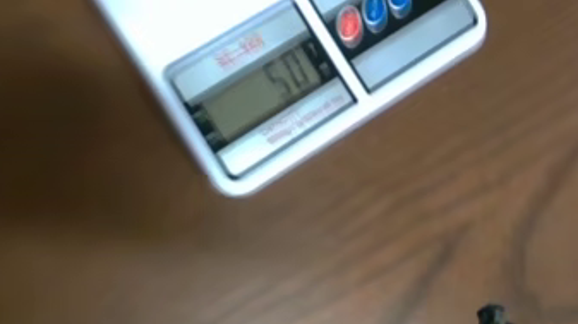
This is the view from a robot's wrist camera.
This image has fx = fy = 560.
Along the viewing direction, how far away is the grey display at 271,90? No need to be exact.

Close to 0.24 meters.

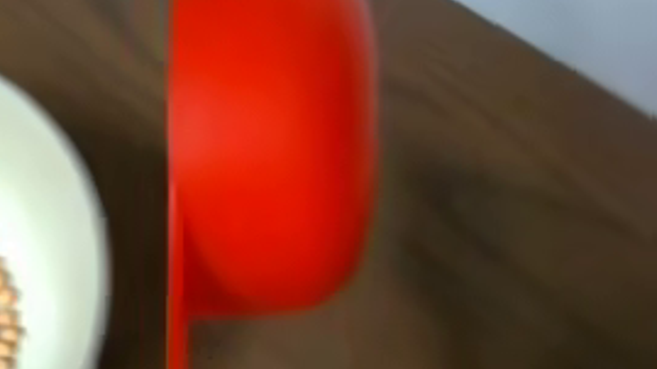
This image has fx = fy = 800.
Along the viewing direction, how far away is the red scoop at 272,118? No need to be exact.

Close to 0.10 meters.

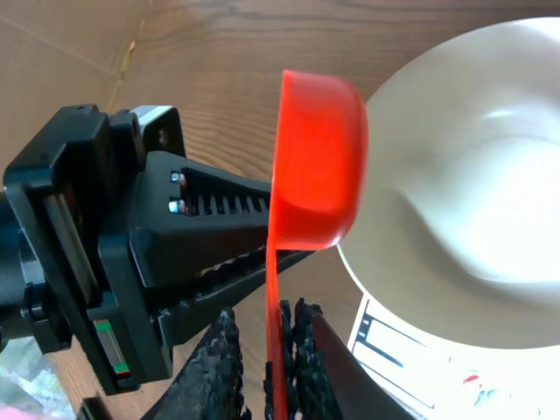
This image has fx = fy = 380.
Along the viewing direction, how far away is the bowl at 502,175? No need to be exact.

Close to 0.25 meters.

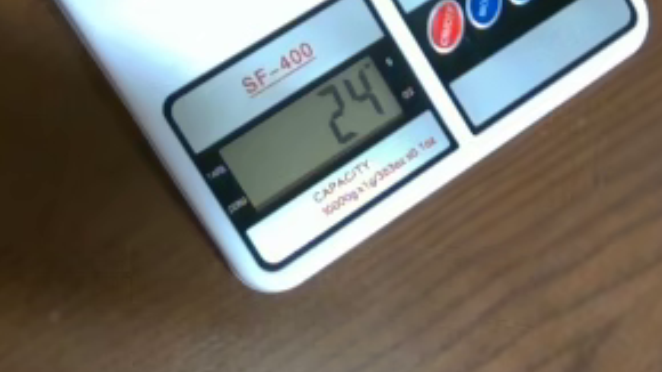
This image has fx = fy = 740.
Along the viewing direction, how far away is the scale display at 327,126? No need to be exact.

Close to 0.21 meters.

